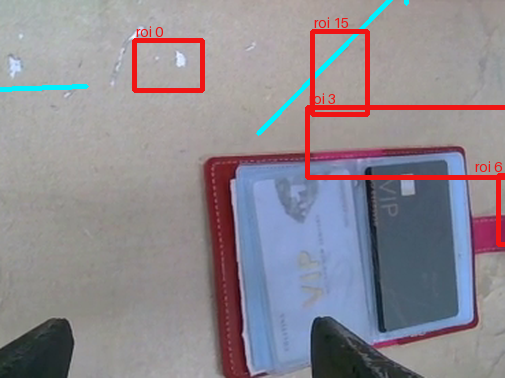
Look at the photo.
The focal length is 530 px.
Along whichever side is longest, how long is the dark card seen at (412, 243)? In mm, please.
85
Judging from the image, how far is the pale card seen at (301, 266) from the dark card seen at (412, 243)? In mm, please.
68
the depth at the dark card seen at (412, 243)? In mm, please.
280
